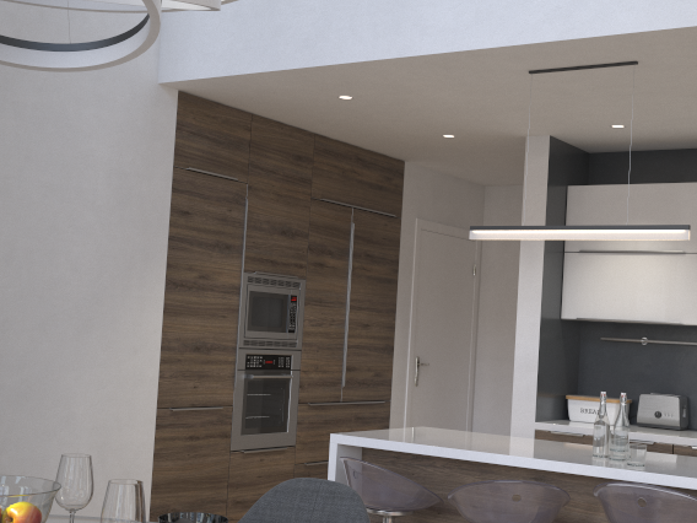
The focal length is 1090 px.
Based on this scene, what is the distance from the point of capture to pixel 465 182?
8.25 metres

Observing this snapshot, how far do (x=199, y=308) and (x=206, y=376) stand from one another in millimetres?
372

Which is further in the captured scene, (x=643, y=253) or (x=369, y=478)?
(x=643, y=253)

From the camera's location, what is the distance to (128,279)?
17.7ft

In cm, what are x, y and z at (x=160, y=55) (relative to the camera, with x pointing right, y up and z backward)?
(-96, 104, -557)

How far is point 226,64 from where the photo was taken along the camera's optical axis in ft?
17.4

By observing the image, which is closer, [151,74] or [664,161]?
[151,74]

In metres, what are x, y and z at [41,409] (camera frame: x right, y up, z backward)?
(-1.40, -0.67, -4.97)

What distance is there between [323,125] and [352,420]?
1938mm

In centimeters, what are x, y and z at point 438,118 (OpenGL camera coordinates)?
(50, 79, -599)

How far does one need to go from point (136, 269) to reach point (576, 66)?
235 centimetres

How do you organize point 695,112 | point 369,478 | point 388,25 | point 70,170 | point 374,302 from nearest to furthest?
point 369,478, point 388,25, point 70,170, point 695,112, point 374,302

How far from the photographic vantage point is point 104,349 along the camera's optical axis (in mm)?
5288

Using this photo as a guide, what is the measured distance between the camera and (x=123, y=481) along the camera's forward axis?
2.07 meters

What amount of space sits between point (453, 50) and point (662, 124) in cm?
172

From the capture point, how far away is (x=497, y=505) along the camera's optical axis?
159 inches

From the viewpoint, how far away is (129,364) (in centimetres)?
542

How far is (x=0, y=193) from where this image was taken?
15.7 ft

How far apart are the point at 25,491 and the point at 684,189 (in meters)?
4.68

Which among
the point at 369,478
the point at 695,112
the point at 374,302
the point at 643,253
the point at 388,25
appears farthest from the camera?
the point at 374,302

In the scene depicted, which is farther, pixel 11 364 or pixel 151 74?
pixel 151 74

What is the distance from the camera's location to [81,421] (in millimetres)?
5173

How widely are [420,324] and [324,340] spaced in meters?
1.15
